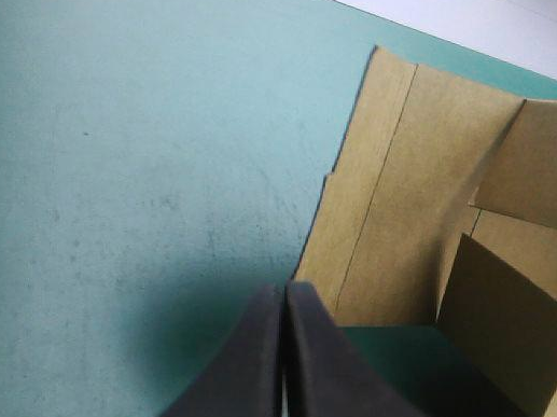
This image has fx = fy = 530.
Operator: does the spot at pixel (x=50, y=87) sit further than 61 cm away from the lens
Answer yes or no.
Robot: No.
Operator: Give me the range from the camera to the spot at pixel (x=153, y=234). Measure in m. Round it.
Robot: Its depth is about 0.37 m.
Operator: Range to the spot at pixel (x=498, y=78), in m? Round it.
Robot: Its depth is about 0.73 m.
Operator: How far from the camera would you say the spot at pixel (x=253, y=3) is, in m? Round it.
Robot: Estimated at 0.53 m.
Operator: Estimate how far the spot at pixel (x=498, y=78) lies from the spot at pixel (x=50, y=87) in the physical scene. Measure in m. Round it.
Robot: About 0.59 m apart.
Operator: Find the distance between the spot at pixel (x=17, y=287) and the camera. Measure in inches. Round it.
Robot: About 12 in.
